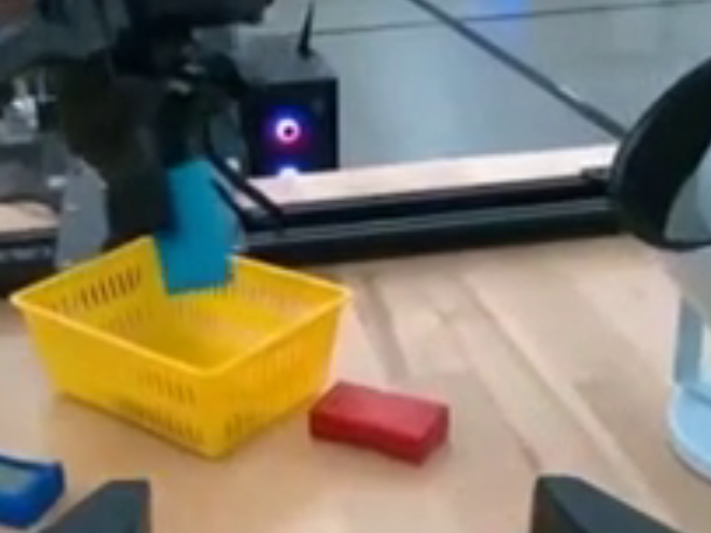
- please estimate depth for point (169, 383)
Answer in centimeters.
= 54.7
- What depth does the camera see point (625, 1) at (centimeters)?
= 477.1
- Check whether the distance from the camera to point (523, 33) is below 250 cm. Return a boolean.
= False
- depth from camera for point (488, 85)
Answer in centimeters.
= 384.6
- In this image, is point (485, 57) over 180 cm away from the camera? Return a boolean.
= True
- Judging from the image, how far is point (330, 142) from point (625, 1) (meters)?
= 2.455
